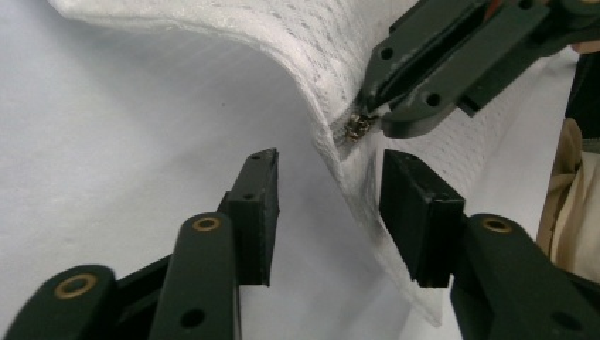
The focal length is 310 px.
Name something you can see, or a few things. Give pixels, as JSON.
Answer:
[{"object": "white mesh zipper bag", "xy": [333, 64]}]

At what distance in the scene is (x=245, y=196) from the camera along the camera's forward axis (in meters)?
0.074

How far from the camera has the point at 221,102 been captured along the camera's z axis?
5.13 inches

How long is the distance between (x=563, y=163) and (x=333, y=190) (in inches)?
10.71

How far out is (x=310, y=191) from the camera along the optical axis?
0.134 m

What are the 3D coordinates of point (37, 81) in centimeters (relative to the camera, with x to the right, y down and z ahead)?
(-9.2, -3.1, 10.7)

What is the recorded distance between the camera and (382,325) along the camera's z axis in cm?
12.9

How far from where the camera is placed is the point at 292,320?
0.377ft

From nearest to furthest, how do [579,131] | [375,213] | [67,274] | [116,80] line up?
[67,274], [375,213], [116,80], [579,131]

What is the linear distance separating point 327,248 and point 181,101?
0.280 ft

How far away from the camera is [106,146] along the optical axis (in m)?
0.109

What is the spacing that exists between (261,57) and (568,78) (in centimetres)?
27.4

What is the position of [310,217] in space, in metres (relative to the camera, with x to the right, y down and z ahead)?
(0.004, 0.020, 0.131)

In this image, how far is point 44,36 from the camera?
4.41 inches

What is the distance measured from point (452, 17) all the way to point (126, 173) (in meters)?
0.111

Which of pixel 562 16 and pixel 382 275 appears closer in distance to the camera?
pixel 562 16

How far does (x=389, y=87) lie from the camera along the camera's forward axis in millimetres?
81

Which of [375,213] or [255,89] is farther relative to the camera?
[255,89]
